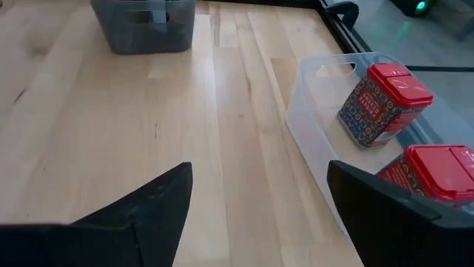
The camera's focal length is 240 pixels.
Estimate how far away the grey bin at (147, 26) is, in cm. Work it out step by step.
Physical size ≈ 11.9 cm
Edge pixels: (101, 27), (192, 27)
Size in pixels = 192 − 101 = 91 px
Distance from the camera = focal length × physical size / size in pixels = 240 × 11.9 / 91 = 31.4 cm
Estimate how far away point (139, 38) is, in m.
0.33
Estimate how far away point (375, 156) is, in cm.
30.2
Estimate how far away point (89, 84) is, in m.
0.32
